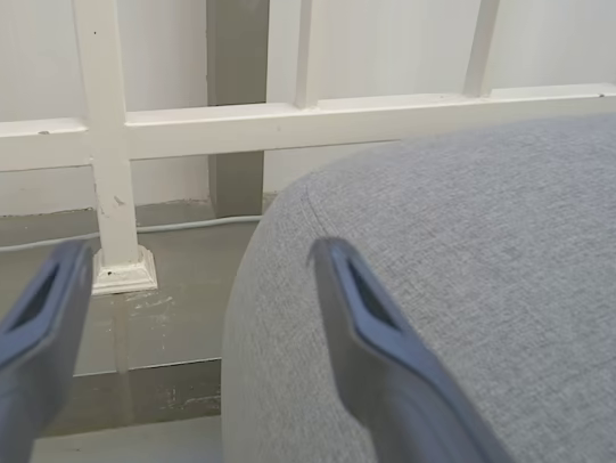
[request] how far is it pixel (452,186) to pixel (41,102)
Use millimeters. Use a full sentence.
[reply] Taking depth into account, pixel (452,186) and pixel (41,102) are 647 mm apart.
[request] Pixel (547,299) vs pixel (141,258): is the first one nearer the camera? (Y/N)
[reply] Y
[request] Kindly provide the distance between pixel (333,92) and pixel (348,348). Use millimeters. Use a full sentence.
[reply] A straight line from pixel (333,92) to pixel (348,348) would be 787 mm long.
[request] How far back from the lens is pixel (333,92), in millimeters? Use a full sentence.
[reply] Seen from the camera, pixel (333,92) lies at a depth of 844 mm.
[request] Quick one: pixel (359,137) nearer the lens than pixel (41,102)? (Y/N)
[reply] Y
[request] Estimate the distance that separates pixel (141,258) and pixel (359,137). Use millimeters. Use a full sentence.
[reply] Pixel (359,137) lies at a distance from pixel (141,258) of about 268 mm.
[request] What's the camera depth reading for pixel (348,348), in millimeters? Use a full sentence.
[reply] The distance from the camera to pixel (348,348) is 90 mm.
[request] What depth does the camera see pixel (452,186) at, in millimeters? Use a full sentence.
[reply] The z-distance from the camera to pixel (452,186) is 245 mm.
